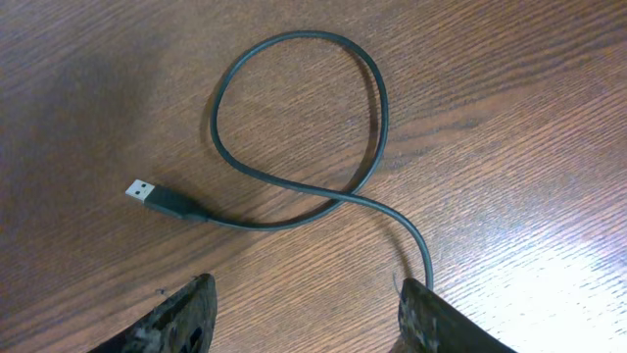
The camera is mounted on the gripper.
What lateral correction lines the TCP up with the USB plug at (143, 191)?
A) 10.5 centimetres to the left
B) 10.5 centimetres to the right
A
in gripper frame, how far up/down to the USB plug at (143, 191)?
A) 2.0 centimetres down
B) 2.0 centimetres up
A
